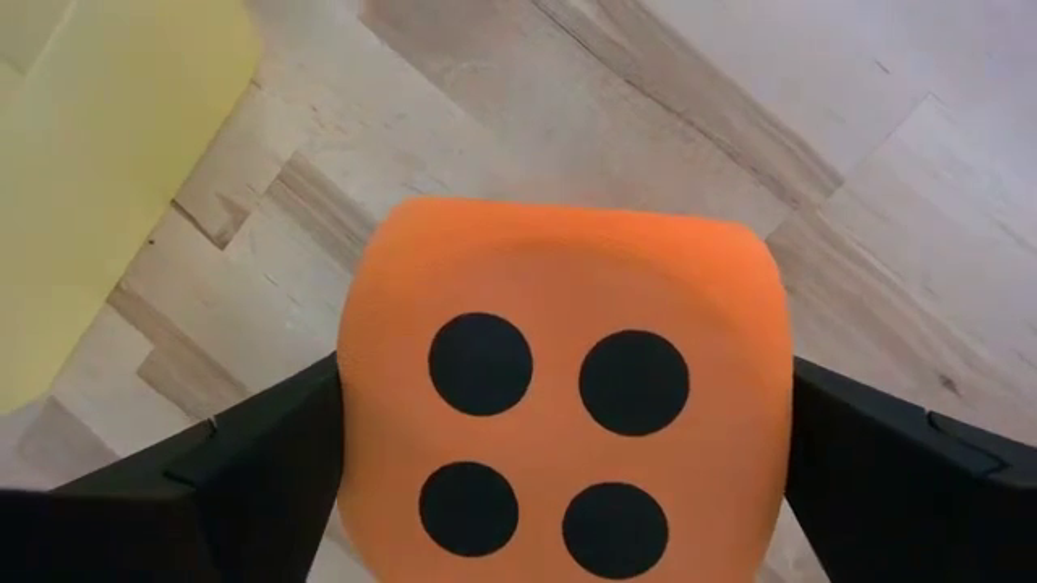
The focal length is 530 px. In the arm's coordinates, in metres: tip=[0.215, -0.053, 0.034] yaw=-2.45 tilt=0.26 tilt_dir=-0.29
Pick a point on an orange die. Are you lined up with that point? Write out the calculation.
Orange die: at (566, 438)
Going straight down, the gripper lands at: (562, 381)
Error right in the picture ≈ 0.002 m
Error up in the picture ≈ -0.001 m
Picture right, in the arm's axes = (cos(yaw), sin(yaw)) = (cos(-2.45), sin(-2.45)) = (-0.770, -0.638)
Picture up, in the arm's axes = (-sin(yaw), cos(yaw)) = (0.638, -0.770)
Move = error right · picture right + error up · picture up = 0.002 · (-0.770, -0.638) + (-0.001) · (0.638, -0.770) = (-0.002, -0.001) m
Target = tip + move = (0.215, -0.053) + (-0.002, -0.001) = (0.213, -0.054) m
Length of the move = √((-0.002)² + (-0.001)²) = 0.002 m
Lined up (within 0.02 m)? 0.002 < 0.02, so yes
